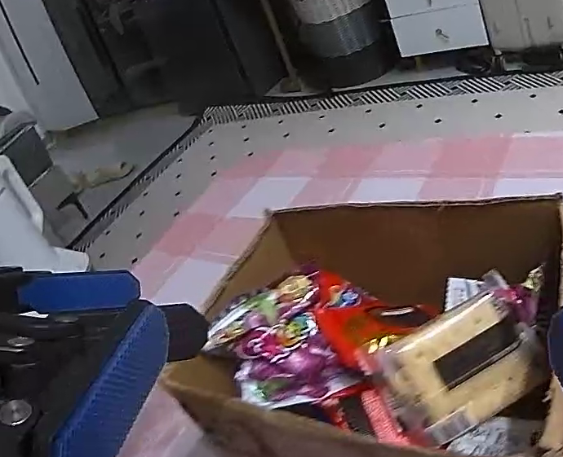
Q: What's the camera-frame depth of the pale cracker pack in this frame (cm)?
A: 25 cm.
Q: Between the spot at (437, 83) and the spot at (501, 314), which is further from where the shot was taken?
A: The spot at (437, 83).
